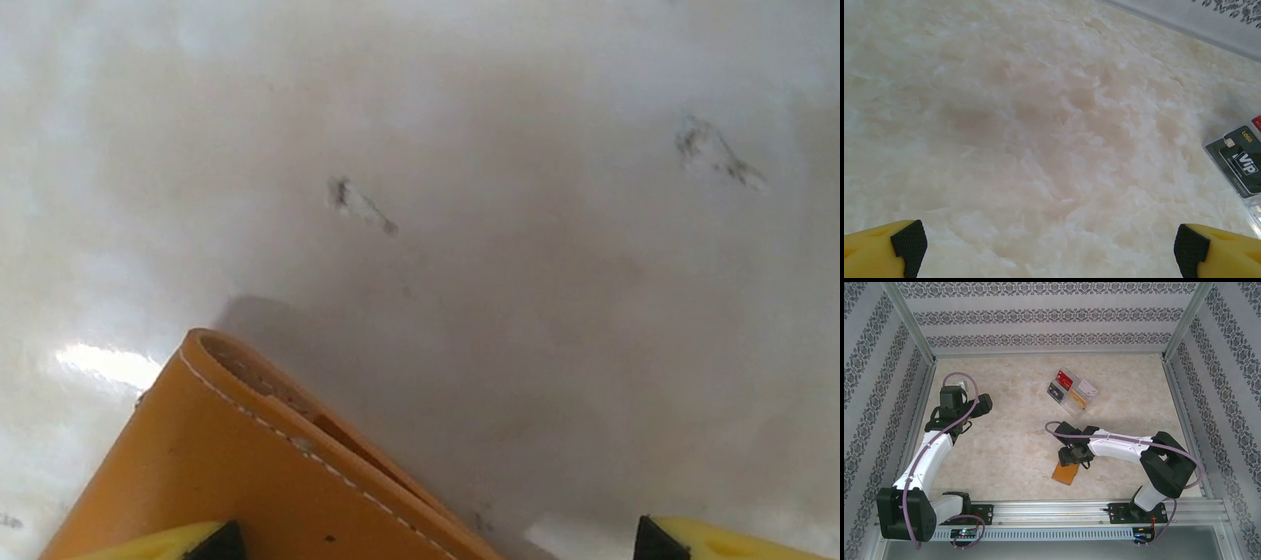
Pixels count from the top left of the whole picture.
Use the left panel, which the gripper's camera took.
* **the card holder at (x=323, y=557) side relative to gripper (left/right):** left
